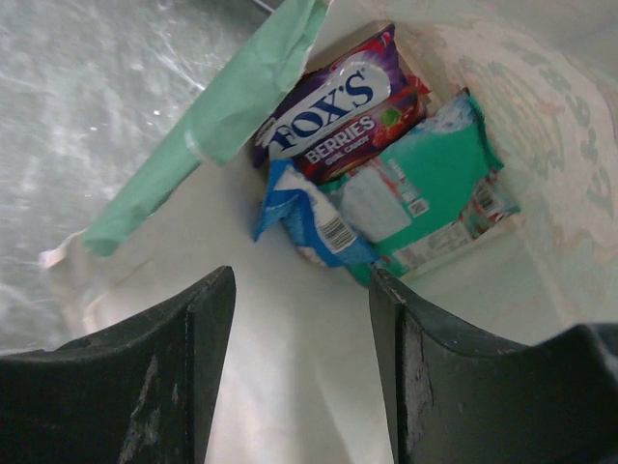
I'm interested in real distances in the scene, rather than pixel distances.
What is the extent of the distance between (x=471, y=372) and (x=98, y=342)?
69mm

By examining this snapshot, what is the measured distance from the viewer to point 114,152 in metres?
0.23

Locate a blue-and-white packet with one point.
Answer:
(314,217)

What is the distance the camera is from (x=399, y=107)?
0.873 feet

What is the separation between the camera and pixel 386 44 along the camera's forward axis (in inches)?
9.88

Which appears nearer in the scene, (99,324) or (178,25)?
(99,324)

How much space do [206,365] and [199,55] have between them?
10.37 inches

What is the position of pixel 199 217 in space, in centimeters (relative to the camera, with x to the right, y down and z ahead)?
(-7.8, -0.8, 25.2)

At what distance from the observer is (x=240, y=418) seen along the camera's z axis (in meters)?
0.23

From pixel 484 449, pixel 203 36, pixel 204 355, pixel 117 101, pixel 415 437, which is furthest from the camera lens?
pixel 203 36

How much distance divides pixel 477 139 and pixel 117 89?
0.25m

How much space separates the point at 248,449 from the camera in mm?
232

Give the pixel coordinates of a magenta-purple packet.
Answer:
(337, 111)

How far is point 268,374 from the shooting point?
25.4cm

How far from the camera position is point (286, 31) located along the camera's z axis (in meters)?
0.10

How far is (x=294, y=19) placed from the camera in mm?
103

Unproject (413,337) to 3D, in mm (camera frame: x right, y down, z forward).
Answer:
(22, 24, 84)

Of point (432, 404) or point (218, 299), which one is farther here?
point (218, 299)

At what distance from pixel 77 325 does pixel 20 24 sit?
0.573 feet
